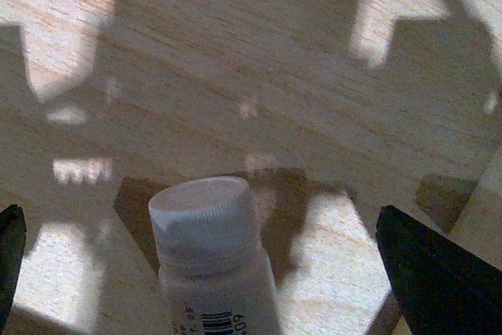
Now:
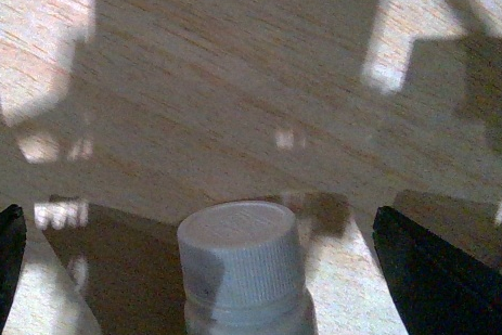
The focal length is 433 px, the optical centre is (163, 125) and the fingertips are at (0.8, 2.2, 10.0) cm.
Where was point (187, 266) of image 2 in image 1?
[156, 229]
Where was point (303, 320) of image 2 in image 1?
[255, 274]
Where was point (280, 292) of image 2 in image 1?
[232, 248]
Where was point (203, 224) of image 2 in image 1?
[170, 195]
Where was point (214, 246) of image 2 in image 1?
[173, 211]
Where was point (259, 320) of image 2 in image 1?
[215, 272]
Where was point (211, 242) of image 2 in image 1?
[172, 208]
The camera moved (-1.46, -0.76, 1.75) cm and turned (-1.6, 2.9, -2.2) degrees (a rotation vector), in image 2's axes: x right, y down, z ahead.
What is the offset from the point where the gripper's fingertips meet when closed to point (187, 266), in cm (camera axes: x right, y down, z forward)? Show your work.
In image 1: (156, 229)
Lens distortion: small
Corrected for the turn = (156, 229) rotated by (1.6, -2.9, 2.2) degrees = (130, 216)
Disparity in x = 130 − 187 = -57 px
Pixels from centre = 130 − 163 = -33 px
Depth = (focal length × move right − pixels from centre × move ahead) ÷ disparity = (433 × (-1.46) − (-33) × 1.75) ÷ (-57) = (-632.18 − (-57.75)) ÷ (-57) = -574.43 ÷ (-57) = 10.1 cm
Right of the camera = (x − centre x) × depth ÷ focal length = (187 − 163) × 10.1 ÷ 433 = 0.6 cm
Down from the camera = (y − centre y) × depth ÷ focal length = (266 − 125) × 10.1 ÷ 433 = 3.3 cm
From the fingertips = (right, down, depth) − fingertips = (0.6, 3.3, 10.1) − (0.8, 2.2, 10.0) = (-0.2, 1.1, 0.1) cm
Between the fingers? yes
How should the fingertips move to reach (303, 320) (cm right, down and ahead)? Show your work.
In image 1: (255, 274)
Lens distortion: small
Corrected for the turn = (255, 274) rotated by (1.6, -2.9, 2.2) degrees = (226, 262)
Disparity in x = 226 − 303 = -77 px
Pixels from centre = 226 − 163 = 63 px
Depth = (focal length × move right − pixels from centre × move ahead) ÷ disparity = (433 × (-1.46) − 63 × 1.75) ÷ (-77) = (-632.18 − 110.25) ÷ (-77) = -742.43 ÷ (-77) = 9.6 cm
Right of the camera = (x − centre x) × depth ÷ focal length = (303 − 163) × 9.6 ÷ 433 = 3.1 cm
Down from the camera = (y − centre y) × depth ÷ focal length = (320 − 125) × 9.6 ÷ 433 = 4.3 cm
From the fingertips = (right, down, depth) − fingertips = (3.1, 4.3, 9.6) − (0.8, 2.2, 10.0) = (2.3, 2.1, -0.4) cm
Between the fingers? maybe
